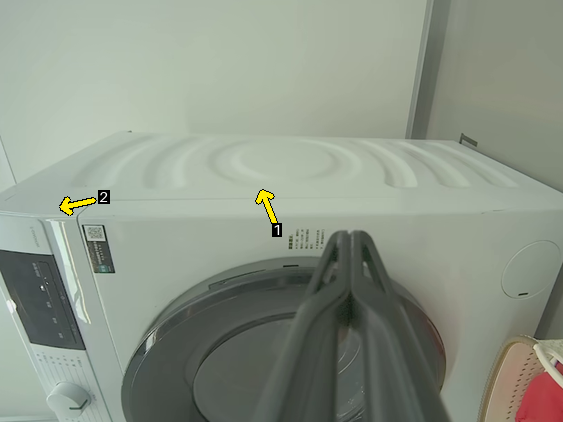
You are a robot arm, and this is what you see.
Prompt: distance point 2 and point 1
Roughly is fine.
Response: 8in

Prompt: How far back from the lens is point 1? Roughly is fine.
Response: 16in

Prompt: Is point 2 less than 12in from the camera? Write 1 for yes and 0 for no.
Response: 0

